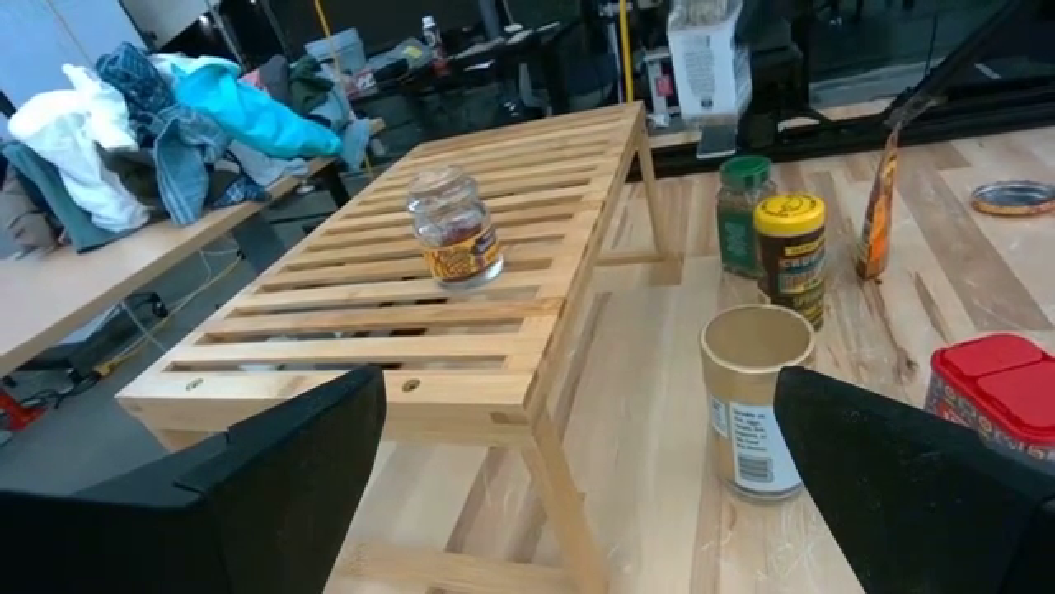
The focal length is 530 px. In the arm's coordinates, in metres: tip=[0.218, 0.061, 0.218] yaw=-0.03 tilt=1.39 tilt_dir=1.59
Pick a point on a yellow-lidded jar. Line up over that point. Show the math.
Yellow-lidded jar: at (788, 213)
Where the gripper would land: (636, 573)
Error right in the image ≈ 0.147 m
Error up in the image ≈ 0.271 m
Image right, in the arm's axes = (cos(yaw), sin(yaw)) = (cos(-0.03), sin(-0.03)) = (1.000, -0.030)
Image up, in the arm's axes = (-sin(yaw), cos(yaw)) = (0.030, 1.000)
Move = error right * image right + error up * image up = 0.147 * (1.000, -0.030) + 0.271 * (0.030, 1.000) = (0.155, 0.267) m
Goal = tip + move = (0.218, 0.061) + (0.155, 0.267) = (0.373, 0.328) m
Length of the move = sqrt(0.155^2 + 0.267^2) = 0.309 m
Lined up already (within 0.02 m)? 0.309 >= 0.02, so no
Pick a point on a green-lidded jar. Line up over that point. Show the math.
Green-lidded jar: at (749, 187)
Where the gripper would land: (636, 573)
Error right in the image ≈ 0.149 m
Error up in the image ≈ 0.361 m
Image right, in the arm's axes = (cos(yaw), sin(yaw)) = (cos(-0.03), sin(-0.03)) = (1.000, -0.030)
Image up, in the arm's axes = (-sin(yaw), cos(yaw)) = (0.030, 1.000)
Move = error right * image right + error up * image up = 0.149 * (1.000, -0.030) + 0.361 * (0.030, 1.000) = (0.160, 0.357) m
Goal = tip + move = (0.218, 0.061) + (0.160, 0.357) = (0.378, 0.418) m
Length of the move = sqrt(0.160^2 + 0.357^2) = 0.391 m
Lined up already (within 0.02 m)? 0.391 >= 0.02, so no
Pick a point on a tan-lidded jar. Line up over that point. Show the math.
Tan-lidded jar: at (755, 339)
Where the gripper would land: (636, 573)
Error right in the image ≈ 0.089 m
Error up in the image ≈ 0.179 m
Image right, in the arm's axes = (cos(yaw), sin(yaw)) = (cos(-0.03), sin(-0.03)) = (1.000, -0.030)
Image up, in the arm's axes = (-sin(yaw), cos(yaw)) = (0.030, 1.000)
Move = error right * image right + error up * image up = 0.089 * (1.000, -0.030) + 0.179 * (0.030, 1.000) = (0.094, 0.176) m
Goal = tip + move = (0.218, 0.061) + (0.094, 0.176) = (0.312, 0.237) m
Length of the move = sqrt(0.094^2 + 0.176^2) = 0.200 m
Lined up already (within 0.02 m)? 0.200 >= 0.02, so no
